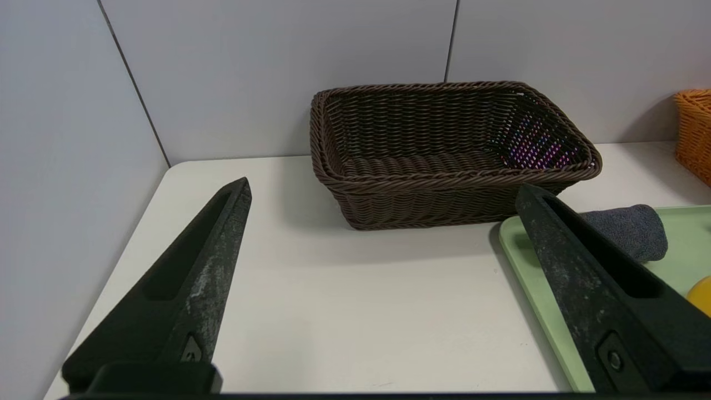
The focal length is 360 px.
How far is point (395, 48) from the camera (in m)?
0.447
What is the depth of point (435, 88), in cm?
47.0
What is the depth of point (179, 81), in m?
0.455
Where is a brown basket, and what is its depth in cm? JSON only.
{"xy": [445, 155], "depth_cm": 51.6}
